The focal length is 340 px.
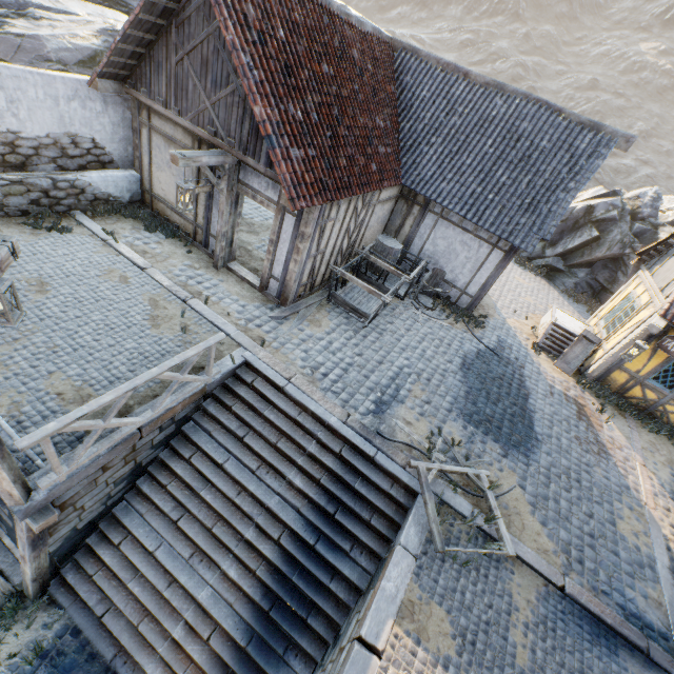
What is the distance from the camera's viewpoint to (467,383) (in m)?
9.05

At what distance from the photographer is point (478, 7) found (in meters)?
66.8

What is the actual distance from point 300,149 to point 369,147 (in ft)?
9.83

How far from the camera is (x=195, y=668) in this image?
563 centimetres

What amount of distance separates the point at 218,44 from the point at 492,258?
8.92 m

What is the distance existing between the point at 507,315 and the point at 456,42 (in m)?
71.3

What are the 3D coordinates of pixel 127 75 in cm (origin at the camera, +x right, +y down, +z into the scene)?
(-482, -604, 777)

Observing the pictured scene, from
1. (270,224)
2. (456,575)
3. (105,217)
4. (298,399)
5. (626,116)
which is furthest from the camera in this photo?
(626,116)

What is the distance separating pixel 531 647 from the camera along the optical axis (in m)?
5.01

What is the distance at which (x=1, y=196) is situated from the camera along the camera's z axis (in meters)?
7.69

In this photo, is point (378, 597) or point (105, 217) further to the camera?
point (105, 217)

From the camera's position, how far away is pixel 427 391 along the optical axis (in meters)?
8.32

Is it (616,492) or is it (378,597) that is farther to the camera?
(616,492)

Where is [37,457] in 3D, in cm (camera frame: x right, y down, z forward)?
(-417, 168, 470)

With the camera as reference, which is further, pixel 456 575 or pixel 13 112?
pixel 13 112

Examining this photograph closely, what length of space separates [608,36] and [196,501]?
10797cm

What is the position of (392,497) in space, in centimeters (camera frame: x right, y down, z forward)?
(103, 299, 627)

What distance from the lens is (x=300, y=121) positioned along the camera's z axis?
6.68 meters

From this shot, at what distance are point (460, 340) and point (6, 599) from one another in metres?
11.5

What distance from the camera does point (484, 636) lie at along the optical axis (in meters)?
4.91

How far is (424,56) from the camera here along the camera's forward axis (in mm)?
10562

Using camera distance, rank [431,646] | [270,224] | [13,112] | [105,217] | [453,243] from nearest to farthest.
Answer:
[431,646] → [13,112] → [105,217] → [453,243] → [270,224]

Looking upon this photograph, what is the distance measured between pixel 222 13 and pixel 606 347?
13.3m
